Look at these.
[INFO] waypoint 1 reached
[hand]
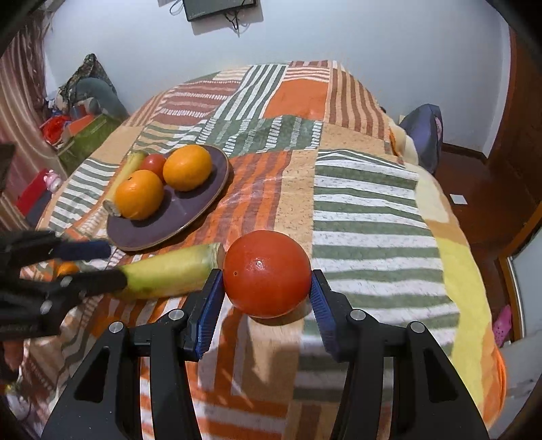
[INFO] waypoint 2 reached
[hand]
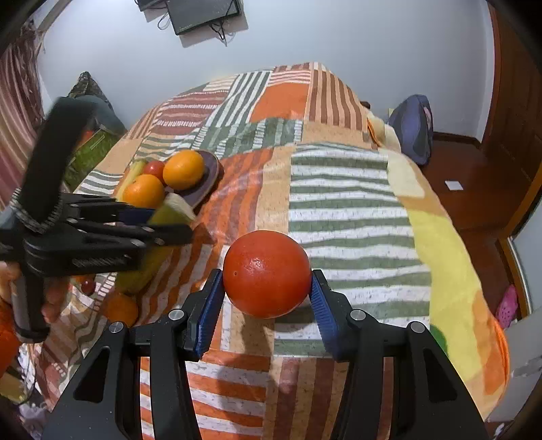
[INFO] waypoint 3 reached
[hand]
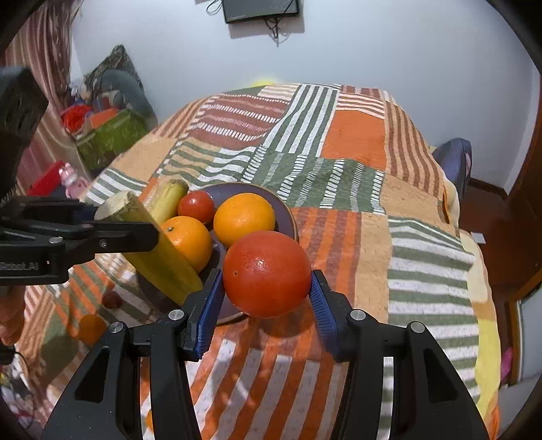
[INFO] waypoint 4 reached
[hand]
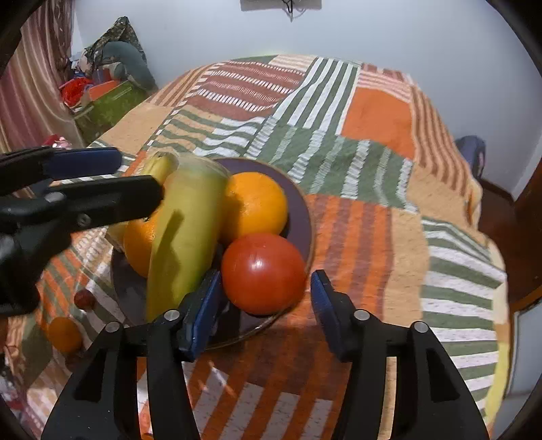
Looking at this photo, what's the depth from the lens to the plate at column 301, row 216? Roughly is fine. 167 mm
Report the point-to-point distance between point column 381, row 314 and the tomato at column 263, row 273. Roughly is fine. 93 mm
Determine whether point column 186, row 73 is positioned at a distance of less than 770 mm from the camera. yes
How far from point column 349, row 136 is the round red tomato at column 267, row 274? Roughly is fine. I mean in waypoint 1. 319 mm
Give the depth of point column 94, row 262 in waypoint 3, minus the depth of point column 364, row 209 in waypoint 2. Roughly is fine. 40 mm
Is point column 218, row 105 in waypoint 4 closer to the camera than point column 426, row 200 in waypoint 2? no
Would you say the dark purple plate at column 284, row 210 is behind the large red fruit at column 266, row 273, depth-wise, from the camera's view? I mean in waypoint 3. yes
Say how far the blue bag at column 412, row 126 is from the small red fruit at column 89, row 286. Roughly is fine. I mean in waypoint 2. 1450 mm
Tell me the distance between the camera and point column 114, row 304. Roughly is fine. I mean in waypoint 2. 151 mm
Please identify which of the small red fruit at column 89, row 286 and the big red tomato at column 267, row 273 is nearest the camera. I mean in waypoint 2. the big red tomato
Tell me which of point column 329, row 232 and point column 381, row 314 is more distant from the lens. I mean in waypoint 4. point column 329, row 232
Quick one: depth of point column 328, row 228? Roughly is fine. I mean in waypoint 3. 226 mm
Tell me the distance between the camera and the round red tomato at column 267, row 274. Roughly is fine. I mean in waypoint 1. 95 mm
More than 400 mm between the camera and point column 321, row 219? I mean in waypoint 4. no
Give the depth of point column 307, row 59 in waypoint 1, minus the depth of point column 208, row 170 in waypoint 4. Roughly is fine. 789 mm
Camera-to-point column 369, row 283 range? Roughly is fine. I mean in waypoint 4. 134 mm
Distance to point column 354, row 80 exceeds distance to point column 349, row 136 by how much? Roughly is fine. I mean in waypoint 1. 94 mm
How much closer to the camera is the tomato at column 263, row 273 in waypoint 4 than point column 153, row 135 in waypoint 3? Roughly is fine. 303 mm
